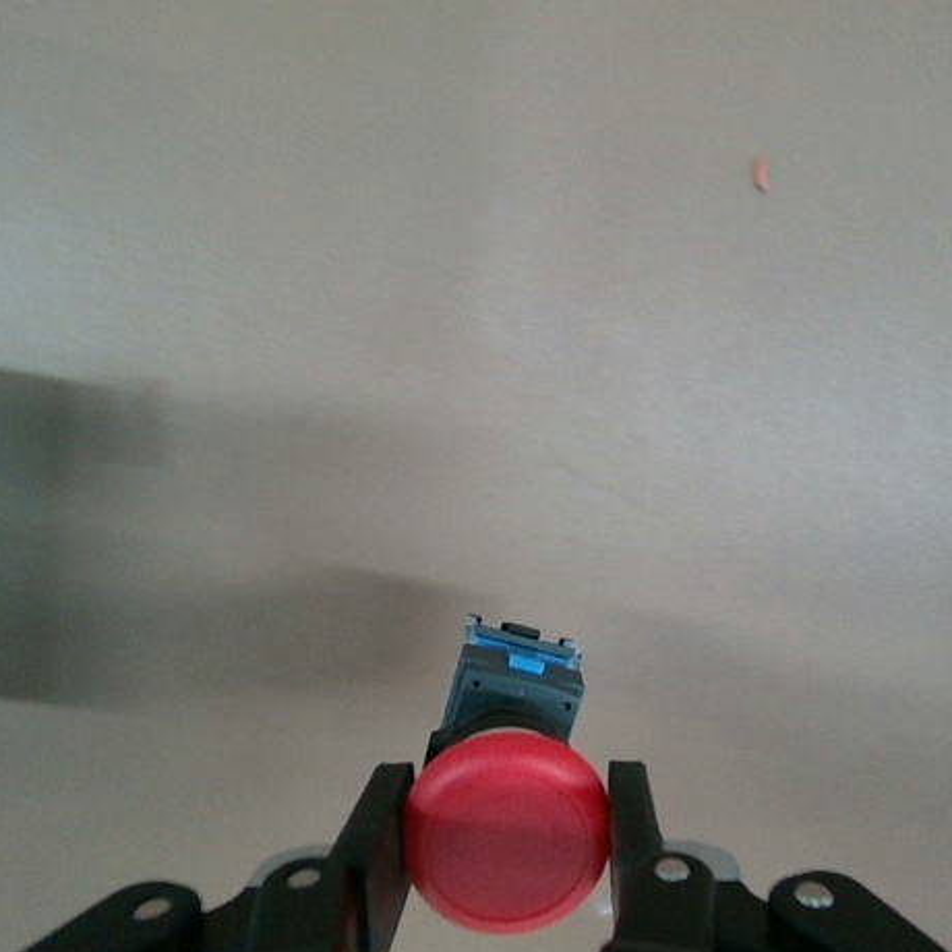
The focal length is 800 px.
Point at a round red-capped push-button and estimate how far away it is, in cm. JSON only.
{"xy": [506, 822], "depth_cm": 13.7}
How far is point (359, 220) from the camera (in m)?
0.266
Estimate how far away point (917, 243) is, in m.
0.288
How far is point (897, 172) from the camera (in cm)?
28.4
